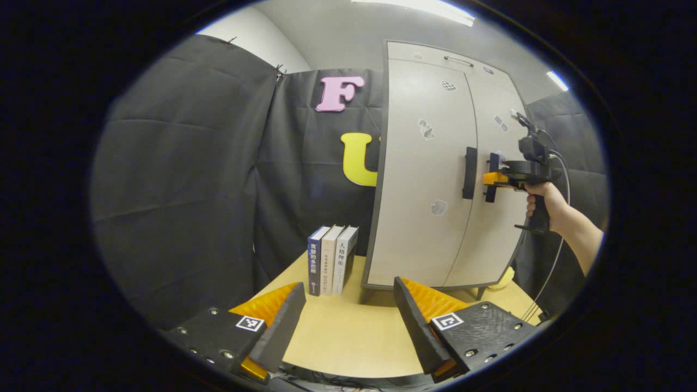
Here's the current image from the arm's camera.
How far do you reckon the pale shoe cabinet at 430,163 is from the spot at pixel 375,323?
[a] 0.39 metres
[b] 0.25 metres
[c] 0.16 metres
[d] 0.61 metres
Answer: d
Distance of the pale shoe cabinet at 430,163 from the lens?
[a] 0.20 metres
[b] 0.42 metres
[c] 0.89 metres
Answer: b
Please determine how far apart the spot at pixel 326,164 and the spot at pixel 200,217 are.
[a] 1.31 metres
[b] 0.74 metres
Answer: b
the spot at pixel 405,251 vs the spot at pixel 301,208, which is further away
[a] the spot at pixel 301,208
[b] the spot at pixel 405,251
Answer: a
